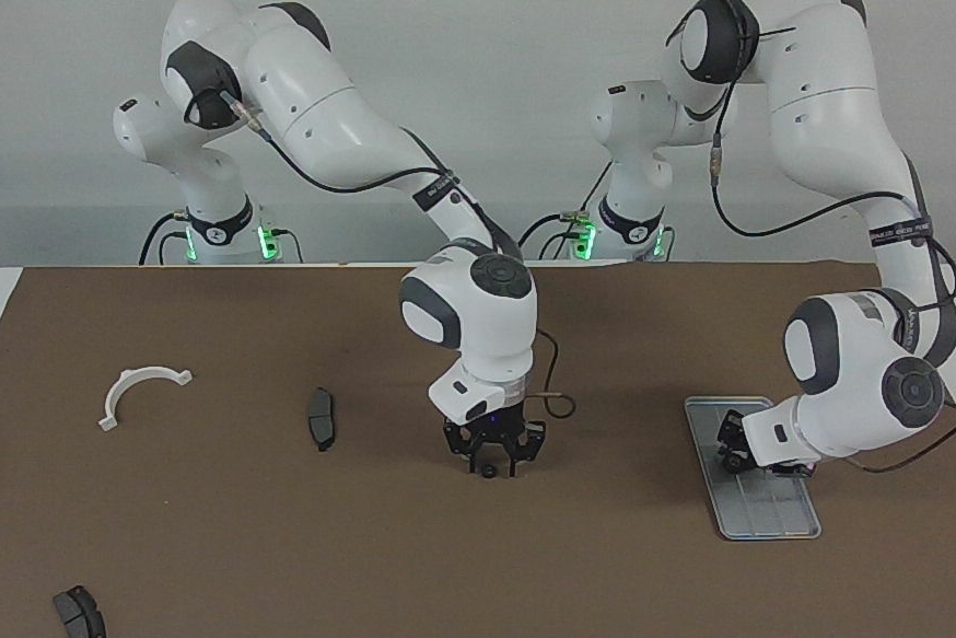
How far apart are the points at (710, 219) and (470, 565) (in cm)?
155.0
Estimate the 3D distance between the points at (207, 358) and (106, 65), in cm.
91.6
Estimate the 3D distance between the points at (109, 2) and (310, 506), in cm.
122.6
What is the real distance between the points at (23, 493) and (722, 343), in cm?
111.1
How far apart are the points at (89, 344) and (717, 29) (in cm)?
102.4
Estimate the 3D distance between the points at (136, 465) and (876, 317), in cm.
96.7
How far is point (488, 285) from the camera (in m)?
0.725
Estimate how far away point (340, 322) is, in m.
1.158
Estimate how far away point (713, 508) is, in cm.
96.0
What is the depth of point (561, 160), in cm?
183.0
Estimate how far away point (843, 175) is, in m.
0.740
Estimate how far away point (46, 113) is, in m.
1.638
